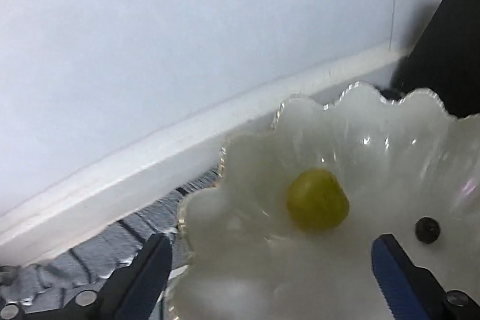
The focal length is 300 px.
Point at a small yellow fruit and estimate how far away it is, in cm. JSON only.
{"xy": [317, 203], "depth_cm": 21.0}
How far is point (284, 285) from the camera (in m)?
0.21
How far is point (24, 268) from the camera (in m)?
0.22
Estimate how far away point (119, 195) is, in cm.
25.2
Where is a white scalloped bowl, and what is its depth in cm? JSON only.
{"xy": [287, 309], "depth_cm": 19.2}
